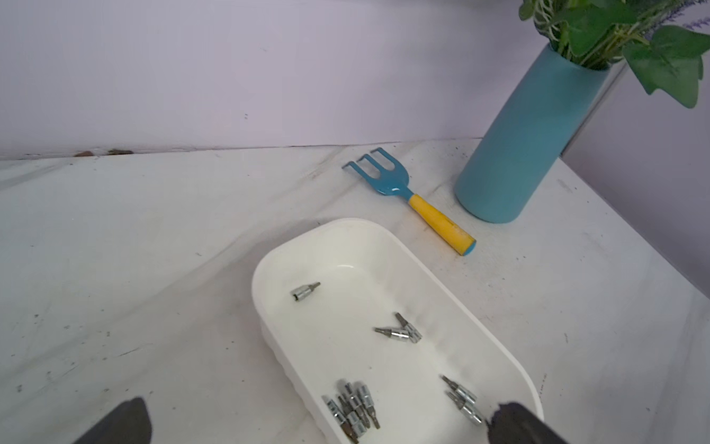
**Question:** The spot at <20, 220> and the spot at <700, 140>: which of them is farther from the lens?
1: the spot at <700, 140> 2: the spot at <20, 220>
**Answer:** 1

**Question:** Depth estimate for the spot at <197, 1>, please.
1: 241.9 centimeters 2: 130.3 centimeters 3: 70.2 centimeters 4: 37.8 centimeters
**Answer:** 4

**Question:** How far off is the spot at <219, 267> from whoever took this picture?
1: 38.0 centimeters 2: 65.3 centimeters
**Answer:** 1

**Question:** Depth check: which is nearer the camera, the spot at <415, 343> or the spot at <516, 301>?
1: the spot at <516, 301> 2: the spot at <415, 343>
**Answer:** 2

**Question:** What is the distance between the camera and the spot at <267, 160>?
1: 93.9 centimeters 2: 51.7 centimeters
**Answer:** 2

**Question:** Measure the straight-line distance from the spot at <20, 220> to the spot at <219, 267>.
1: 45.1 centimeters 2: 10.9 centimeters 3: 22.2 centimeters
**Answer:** 3

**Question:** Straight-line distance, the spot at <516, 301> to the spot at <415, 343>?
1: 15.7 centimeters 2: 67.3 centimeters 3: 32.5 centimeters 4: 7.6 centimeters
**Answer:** 1

